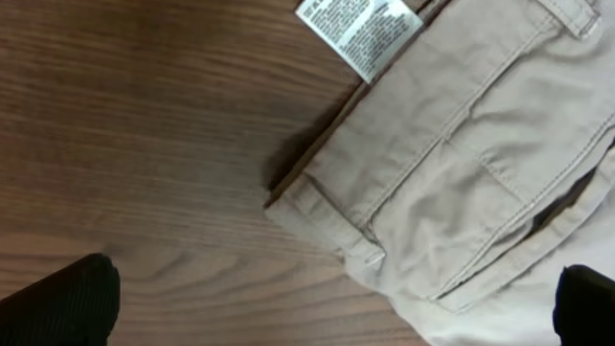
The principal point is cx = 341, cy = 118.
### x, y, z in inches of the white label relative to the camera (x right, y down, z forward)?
(0.2, -1.9, 8.0)

